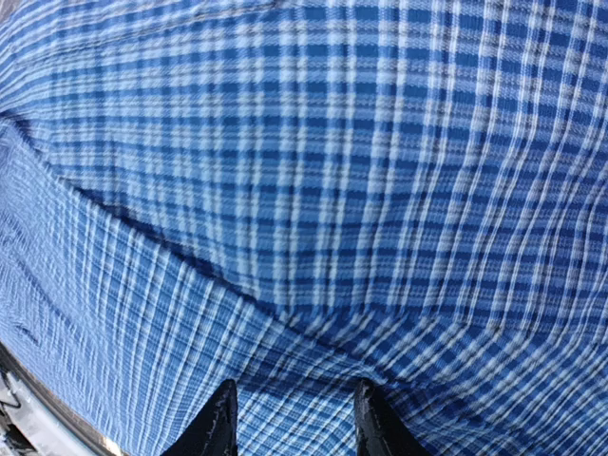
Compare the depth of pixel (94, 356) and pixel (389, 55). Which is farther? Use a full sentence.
Between pixel (94, 356) and pixel (389, 55), the one lying at greater depth is pixel (94, 356).
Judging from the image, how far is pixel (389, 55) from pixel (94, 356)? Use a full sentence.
The Euclidean distance from pixel (389, 55) to pixel (94, 356) measures 20.0cm.
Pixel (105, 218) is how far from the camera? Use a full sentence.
The distance between the lens and pixel (105, 218) is 11.4cm.
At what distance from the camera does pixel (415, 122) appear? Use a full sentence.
Seen from the camera, pixel (415, 122) lies at a depth of 7.3cm.
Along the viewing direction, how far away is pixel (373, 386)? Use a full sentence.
Pixel (373, 386) appears at a camera distance of 8.5cm.
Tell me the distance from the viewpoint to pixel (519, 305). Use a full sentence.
The camera is separated from pixel (519, 305) by 7.5cm.
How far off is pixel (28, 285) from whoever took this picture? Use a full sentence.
From the look of it, pixel (28, 285) is 16.6cm from the camera.
